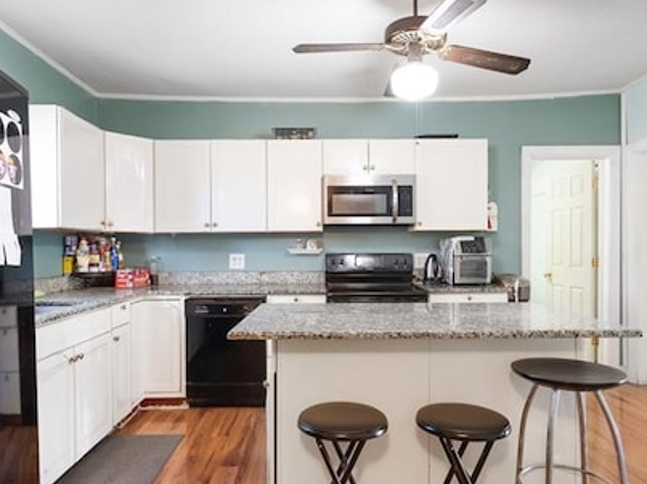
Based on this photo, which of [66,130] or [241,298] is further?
[241,298]

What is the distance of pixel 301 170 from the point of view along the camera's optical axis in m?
3.70

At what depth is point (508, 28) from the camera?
2.76 metres

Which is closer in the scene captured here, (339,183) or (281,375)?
(281,375)

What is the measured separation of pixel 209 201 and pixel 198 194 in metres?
0.10

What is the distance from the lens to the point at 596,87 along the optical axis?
3842mm

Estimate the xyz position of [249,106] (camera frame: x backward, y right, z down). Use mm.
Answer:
(-4010, -661, -1211)

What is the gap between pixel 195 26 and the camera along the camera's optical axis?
2.72 metres

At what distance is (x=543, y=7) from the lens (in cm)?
254

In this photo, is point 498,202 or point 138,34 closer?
point 138,34

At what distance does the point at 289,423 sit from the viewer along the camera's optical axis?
5.55ft

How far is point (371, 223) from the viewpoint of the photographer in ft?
11.9

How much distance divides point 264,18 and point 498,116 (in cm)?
240

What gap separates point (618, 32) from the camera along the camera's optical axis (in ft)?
9.46

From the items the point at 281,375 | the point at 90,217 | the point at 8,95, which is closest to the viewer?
the point at 8,95

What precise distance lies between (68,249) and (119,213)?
46 centimetres

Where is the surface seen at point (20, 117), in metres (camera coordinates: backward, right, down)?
(-1.31, -0.89, -0.36)

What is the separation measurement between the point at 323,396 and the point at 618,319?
335 centimetres

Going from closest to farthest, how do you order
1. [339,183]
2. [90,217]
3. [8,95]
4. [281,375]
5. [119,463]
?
1. [8,95]
2. [281,375]
3. [119,463]
4. [90,217]
5. [339,183]

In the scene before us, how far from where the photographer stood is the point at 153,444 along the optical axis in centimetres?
271

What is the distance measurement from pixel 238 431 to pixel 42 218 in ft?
5.94

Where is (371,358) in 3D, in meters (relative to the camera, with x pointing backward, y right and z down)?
(-1.69, 0.19, 0.45)

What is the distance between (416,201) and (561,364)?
7.41 feet
